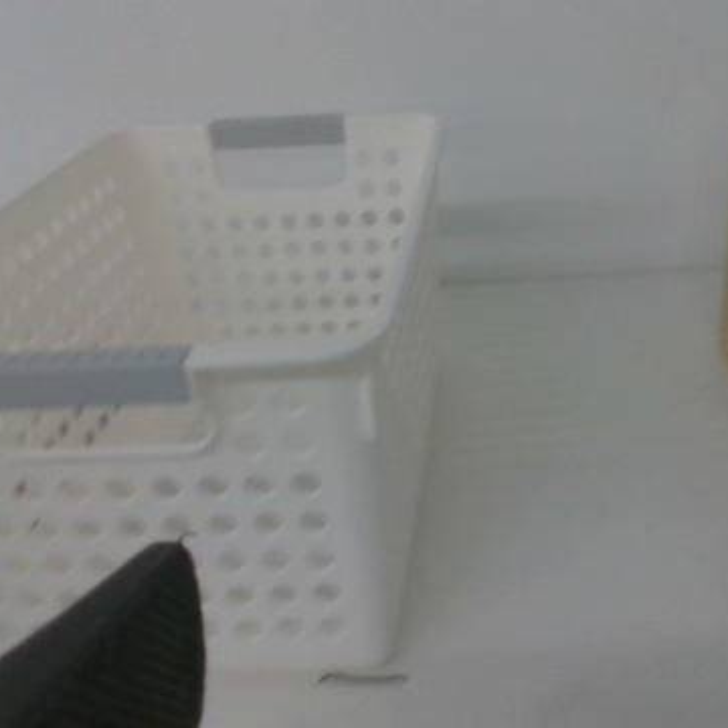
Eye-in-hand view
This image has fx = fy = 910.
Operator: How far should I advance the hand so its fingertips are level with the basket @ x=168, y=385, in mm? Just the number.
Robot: 132
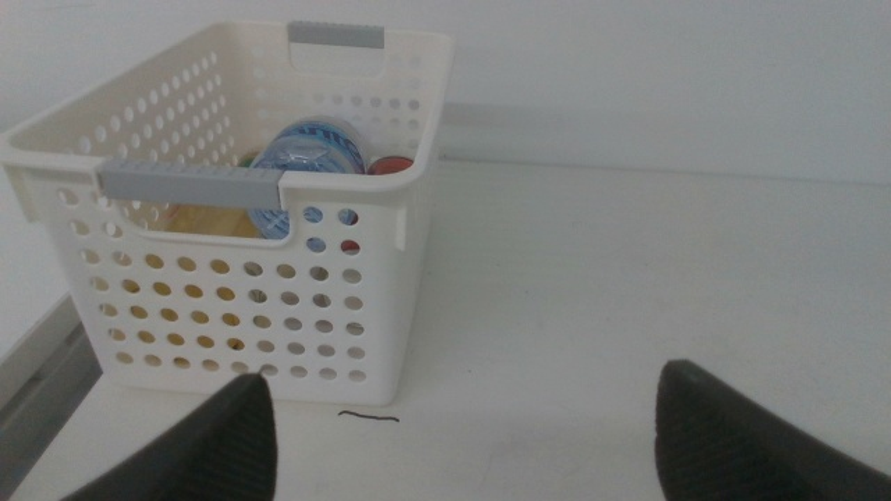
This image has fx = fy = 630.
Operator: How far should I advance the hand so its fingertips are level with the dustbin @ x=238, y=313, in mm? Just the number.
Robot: 164
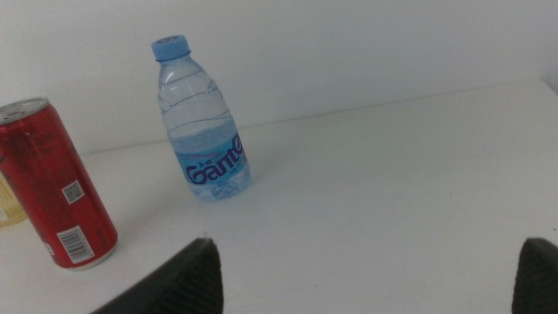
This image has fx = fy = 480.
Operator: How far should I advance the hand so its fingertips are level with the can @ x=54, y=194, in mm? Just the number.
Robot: 266
